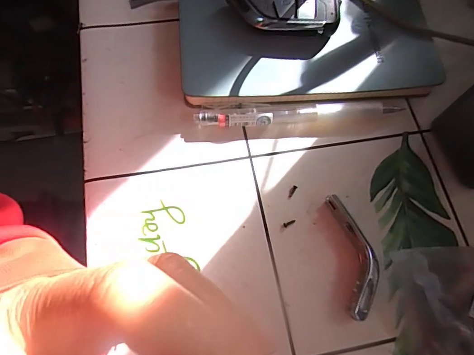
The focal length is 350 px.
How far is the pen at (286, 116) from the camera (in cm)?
23.2
